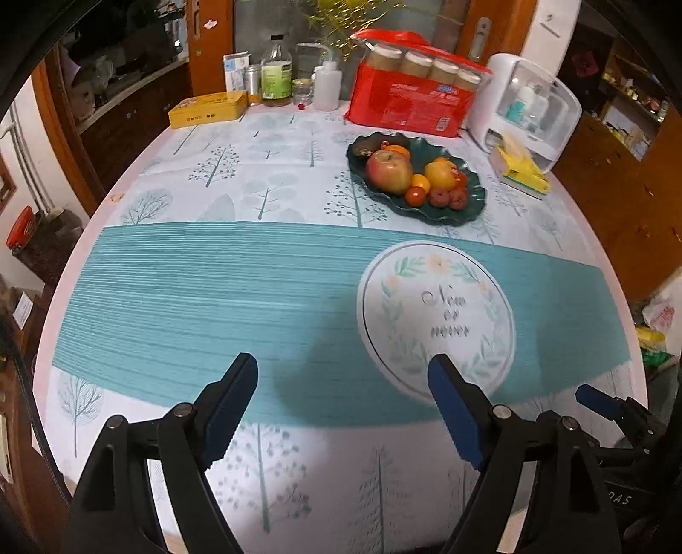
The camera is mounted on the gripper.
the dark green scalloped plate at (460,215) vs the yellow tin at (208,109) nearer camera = dark green scalloped plate
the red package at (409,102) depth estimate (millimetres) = 438
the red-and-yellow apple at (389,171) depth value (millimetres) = 319
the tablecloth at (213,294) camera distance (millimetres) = 257
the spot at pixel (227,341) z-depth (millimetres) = 234
